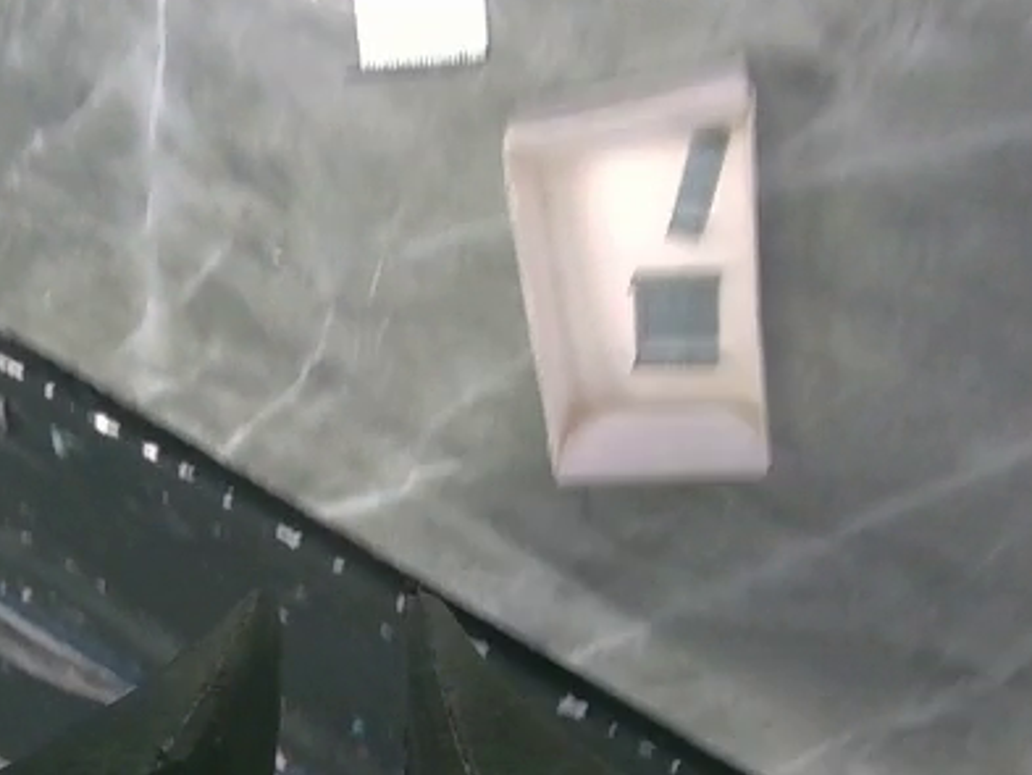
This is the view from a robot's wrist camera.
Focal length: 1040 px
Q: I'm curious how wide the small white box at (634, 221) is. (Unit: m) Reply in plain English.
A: The small white box at (634, 221) is roughly 0.032 meters across.
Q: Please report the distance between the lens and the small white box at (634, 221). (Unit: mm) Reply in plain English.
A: The range from the camera to the small white box at (634, 221) is 143 millimeters.
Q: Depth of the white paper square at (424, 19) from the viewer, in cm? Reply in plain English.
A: Along the camera's viewing axis, the white paper square at (424, 19) is 14.2 centimeters out.
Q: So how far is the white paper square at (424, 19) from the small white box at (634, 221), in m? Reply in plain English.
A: The 3D distance between the white paper square at (424, 19) and the small white box at (634, 221) comes to 0.040 meters.
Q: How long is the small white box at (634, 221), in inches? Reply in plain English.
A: The true length of the small white box at (634, 221), not its pixel size, is 2.2 inches.
